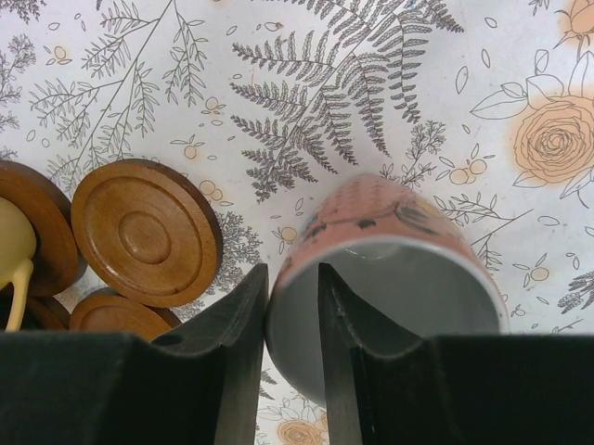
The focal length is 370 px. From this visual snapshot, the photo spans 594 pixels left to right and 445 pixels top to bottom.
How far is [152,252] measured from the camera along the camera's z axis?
25.5 cm

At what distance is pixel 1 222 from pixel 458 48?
0.974ft

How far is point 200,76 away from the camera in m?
0.205

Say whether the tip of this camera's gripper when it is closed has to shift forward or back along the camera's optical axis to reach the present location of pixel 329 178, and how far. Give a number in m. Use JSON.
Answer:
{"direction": "forward", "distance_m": 0.064}

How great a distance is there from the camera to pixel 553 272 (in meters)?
0.207

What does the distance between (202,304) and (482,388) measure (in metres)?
0.262

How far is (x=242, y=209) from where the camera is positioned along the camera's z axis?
23.3 centimetres

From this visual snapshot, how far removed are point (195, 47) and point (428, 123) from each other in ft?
0.434

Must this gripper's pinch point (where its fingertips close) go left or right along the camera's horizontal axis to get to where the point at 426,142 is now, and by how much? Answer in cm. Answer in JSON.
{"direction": "right", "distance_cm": 7.0}

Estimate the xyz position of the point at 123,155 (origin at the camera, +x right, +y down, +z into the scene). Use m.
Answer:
(-0.113, -0.046, 0.236)

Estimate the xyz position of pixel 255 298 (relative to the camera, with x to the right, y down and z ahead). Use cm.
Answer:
(-1.2, 2.1, 10.7)

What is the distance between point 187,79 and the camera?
207mm

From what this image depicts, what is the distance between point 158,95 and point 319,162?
104mm

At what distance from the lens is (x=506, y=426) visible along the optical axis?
29 mm

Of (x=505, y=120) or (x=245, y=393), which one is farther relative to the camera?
(x=505, y=120)

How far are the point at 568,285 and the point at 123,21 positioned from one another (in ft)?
0.963

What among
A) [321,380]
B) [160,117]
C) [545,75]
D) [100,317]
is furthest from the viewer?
[100,317]

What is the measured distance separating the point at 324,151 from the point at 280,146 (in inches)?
1.01

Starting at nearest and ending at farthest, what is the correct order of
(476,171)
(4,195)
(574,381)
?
(574,381), (476,171), (4,195)

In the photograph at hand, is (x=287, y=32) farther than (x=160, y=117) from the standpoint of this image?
No

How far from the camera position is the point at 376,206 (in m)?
0.136

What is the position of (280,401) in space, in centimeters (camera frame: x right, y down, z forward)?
(-1.4, 14.5, 29.9)

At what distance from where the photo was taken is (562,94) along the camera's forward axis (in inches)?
6.73

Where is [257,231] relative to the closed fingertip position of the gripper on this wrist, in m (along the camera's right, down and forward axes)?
(-0.024, -0.016, 0.088)

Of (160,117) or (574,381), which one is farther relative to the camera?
(160,117)

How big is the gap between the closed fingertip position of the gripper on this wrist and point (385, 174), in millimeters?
90

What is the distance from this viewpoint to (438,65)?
0.177m
